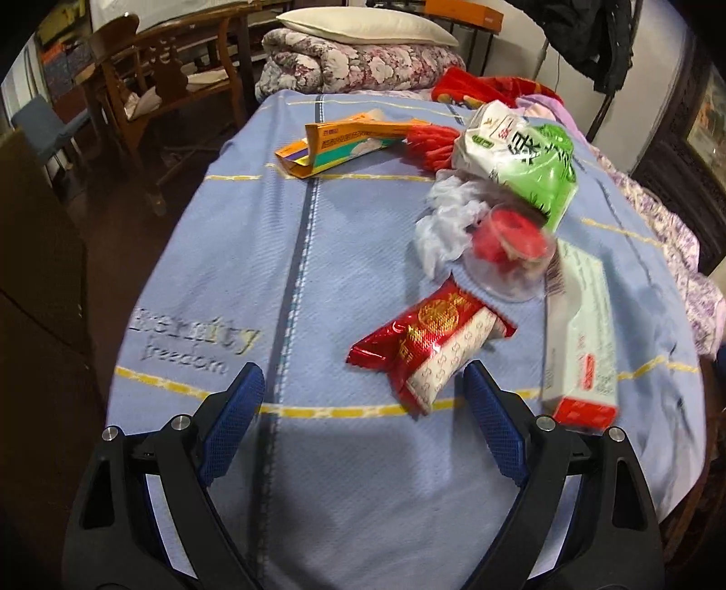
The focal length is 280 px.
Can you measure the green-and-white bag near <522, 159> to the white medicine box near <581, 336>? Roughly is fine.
Approx. 0.10 m
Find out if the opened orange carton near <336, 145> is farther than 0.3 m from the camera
No
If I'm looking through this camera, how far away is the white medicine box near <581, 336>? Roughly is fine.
Approx. 0.11 m
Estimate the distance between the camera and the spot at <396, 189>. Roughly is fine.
Approx. 0.19 m
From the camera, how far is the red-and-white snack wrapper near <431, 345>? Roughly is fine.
Approx. 0.10 m
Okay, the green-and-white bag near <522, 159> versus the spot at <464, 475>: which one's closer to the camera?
The spot at <464, 475>
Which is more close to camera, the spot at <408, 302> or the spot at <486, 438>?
The spot at <486, 438>
